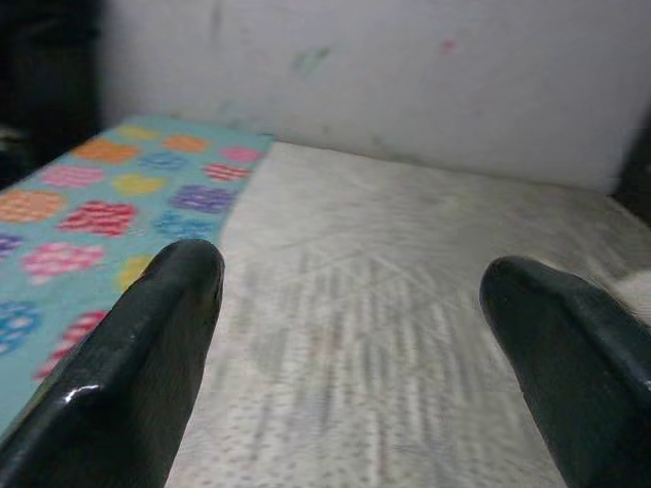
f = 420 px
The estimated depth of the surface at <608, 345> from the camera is 6.3 centimeters.
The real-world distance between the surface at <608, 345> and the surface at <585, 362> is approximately 0.5 centimeters.
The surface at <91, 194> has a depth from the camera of 96.2 centimeters.
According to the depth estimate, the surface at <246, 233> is 93.0 centimeters from the camera.
